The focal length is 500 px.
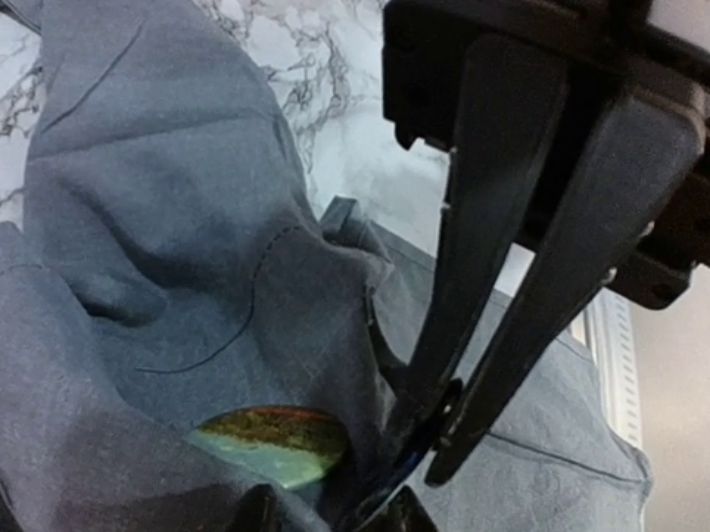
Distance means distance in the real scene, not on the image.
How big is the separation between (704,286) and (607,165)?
780mm

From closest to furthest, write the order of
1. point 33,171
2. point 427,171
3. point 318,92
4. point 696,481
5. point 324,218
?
1. point 33,171
2. point 324,218
3. point 318,92
4. point 427,171
5. point 696,481

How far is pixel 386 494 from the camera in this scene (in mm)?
85

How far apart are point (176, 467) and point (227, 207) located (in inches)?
5.46

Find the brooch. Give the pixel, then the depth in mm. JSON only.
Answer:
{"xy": [270, 441], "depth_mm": 120}

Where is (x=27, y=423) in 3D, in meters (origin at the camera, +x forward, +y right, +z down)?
(0.094, -0.074, 0.037)

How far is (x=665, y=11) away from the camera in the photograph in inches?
3.42

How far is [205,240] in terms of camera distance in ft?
0.661

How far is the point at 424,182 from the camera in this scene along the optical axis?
331 millimetres

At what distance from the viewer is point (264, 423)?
0.125 meters

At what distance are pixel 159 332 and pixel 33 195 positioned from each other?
81 mm

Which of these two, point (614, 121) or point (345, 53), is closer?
point (614, 121)

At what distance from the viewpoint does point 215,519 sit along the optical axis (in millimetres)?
89

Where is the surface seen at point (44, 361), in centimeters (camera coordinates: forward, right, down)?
(10.0, -7.1, 2.3)

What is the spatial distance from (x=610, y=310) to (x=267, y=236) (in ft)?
1.183

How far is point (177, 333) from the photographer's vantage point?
7.30 inches

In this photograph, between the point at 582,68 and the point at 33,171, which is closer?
the point at 582,68

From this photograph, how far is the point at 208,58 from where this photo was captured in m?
0.242
